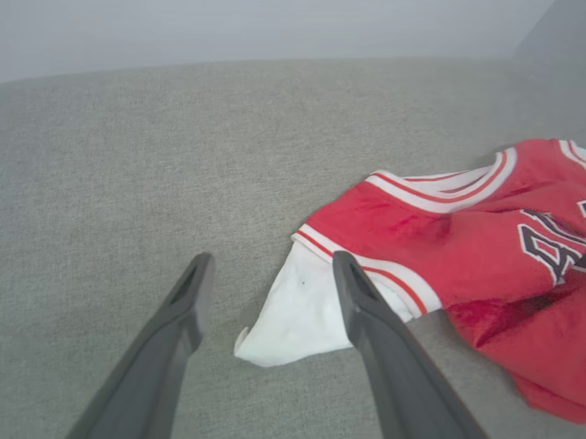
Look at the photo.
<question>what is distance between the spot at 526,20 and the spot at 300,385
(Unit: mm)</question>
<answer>Approximately 770 mm.</answer>
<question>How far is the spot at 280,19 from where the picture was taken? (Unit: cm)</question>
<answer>About 46 cm from the camera.</answer>
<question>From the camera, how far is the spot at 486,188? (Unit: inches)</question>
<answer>Roughly 10 in from the viewpoint.</answer>
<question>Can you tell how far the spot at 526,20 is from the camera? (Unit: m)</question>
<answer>The depth is 0.58 m.</answer>
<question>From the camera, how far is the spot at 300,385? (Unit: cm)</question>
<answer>Close to 19 cm.</answer>
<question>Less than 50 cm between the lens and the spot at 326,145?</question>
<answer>Yes</answer>
